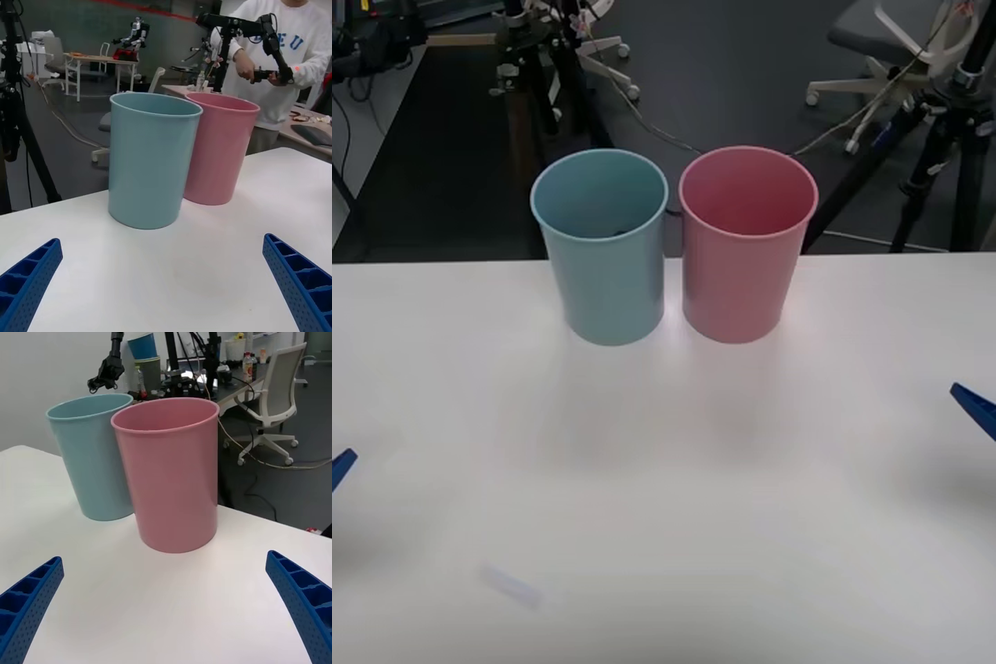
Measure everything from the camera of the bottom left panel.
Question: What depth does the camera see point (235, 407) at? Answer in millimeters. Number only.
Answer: 2367

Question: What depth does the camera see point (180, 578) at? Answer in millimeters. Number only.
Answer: 423

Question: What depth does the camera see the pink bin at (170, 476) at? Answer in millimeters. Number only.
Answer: 379

